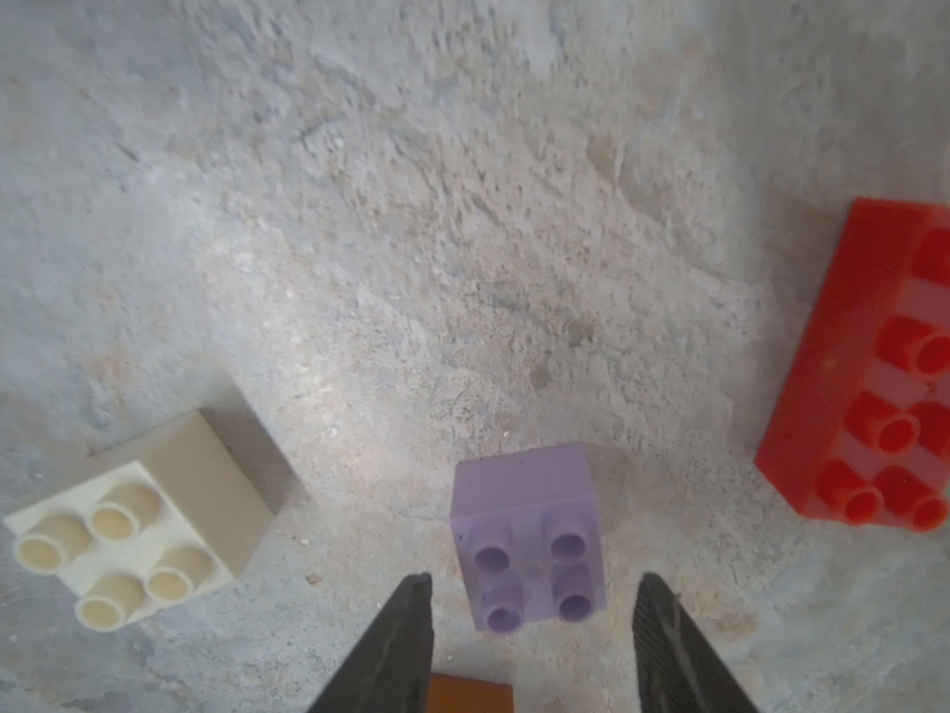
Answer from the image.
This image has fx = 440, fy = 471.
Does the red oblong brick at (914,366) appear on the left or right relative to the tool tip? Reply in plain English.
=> Aligning the TCP with the red oblong brick at (914,366) requires a shift to the right.
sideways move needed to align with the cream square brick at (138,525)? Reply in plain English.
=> Lining my fingers up with the cream square brick at (138,525) takes a sideways move of 76 mm left.
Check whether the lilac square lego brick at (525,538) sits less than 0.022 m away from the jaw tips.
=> yes
